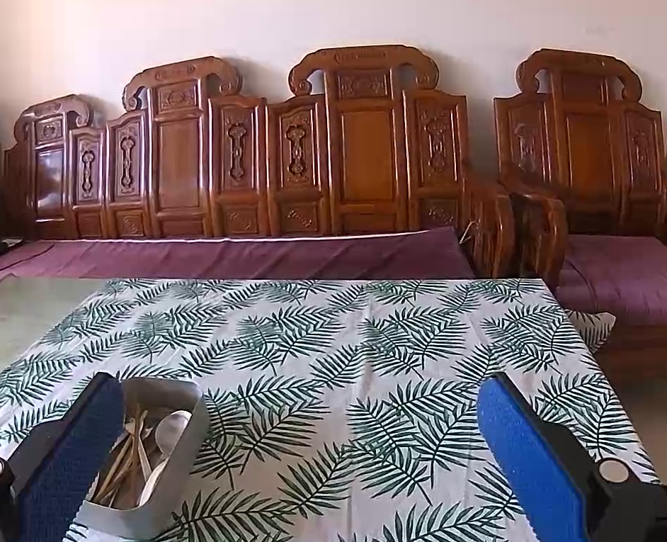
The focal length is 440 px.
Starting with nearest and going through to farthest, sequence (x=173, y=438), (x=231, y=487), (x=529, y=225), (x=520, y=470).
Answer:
(x=520, y=470) → (x=231, y=487) → (x=173, y=438) → (x=529, y=225)

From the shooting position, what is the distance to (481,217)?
1121 mm

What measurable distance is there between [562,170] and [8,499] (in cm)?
159.4

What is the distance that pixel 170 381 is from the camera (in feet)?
1.678

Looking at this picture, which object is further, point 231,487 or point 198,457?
point 198,457

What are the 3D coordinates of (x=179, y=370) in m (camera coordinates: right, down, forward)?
(-0.230, 0.152, 0.616)

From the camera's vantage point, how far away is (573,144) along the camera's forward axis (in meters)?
1.321

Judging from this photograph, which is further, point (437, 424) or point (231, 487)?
point (437, 424)

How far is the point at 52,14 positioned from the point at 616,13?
239.0cm

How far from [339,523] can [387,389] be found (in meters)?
0.220

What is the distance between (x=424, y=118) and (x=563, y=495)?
145.9 centimetres

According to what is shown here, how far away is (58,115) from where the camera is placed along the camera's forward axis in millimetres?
1588

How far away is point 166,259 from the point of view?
4.445 feet

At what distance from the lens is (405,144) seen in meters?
1.418

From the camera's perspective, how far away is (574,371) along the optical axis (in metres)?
0.555

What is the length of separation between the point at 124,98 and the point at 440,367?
159.4cm

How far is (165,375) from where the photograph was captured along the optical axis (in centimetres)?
60.6

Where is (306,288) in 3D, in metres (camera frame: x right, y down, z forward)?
(-0.052, 0.034, 0.859)

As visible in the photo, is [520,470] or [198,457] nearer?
[520,470]

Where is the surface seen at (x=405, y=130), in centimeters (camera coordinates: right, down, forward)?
(24.7, -47.2, 140.7)

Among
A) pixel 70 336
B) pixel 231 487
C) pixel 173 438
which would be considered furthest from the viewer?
pixel 70 336

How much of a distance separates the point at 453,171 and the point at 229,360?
3.500 feet

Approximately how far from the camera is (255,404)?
1.795 feet
